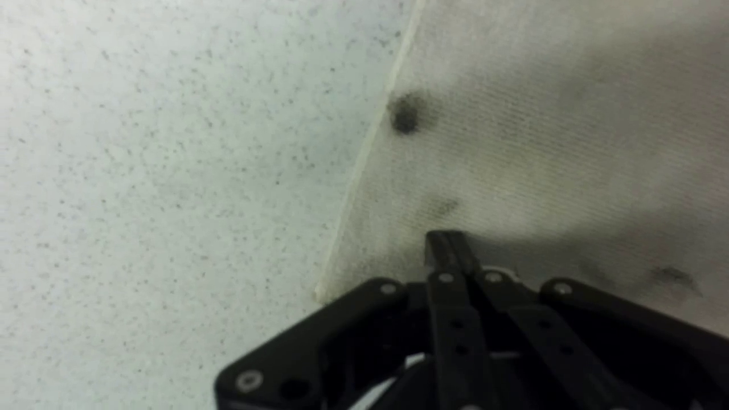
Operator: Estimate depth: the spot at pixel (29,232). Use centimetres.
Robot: 18.9 centimetres
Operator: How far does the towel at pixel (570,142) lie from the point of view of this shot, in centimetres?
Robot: 15.4 centimetres
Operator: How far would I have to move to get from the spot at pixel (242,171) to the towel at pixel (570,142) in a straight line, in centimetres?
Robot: 12.6 centimetres
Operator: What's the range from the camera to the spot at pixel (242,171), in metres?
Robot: 0.169 metres
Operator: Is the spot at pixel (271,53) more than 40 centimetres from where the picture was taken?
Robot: No
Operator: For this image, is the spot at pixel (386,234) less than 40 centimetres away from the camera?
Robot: Yes
